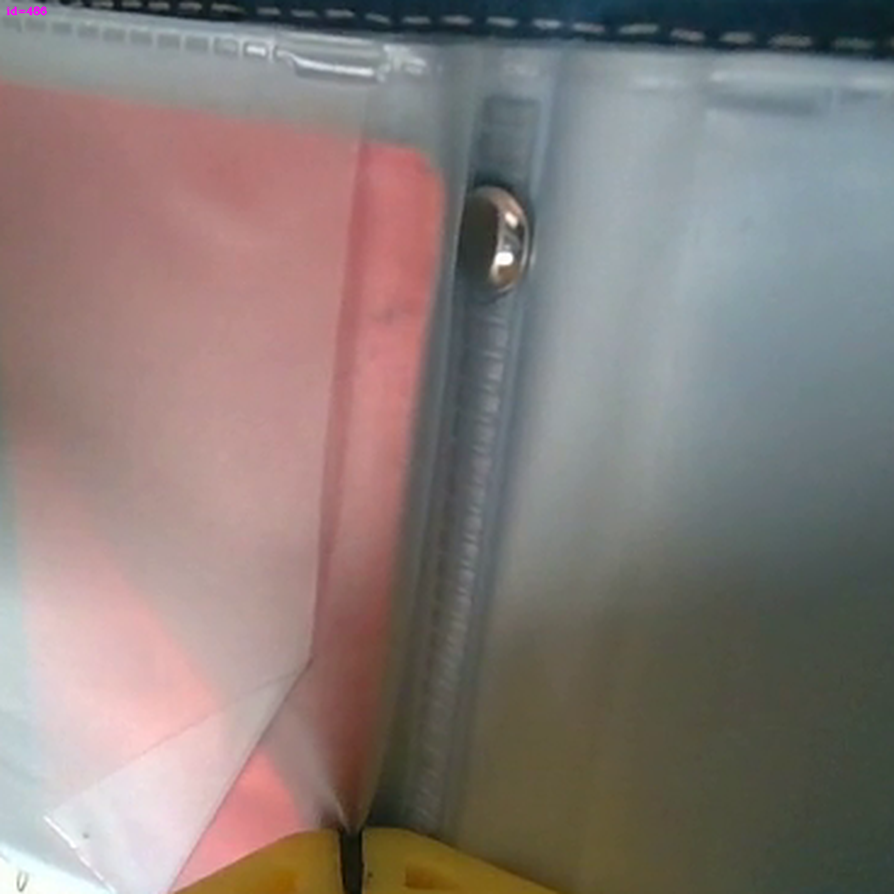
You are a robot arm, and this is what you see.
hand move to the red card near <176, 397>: 1.4 centimeters left, 4.8 centimeters up, 0.4 centimeters forward
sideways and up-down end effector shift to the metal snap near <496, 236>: 0.9 centimeters right, 6.2 centimeters up
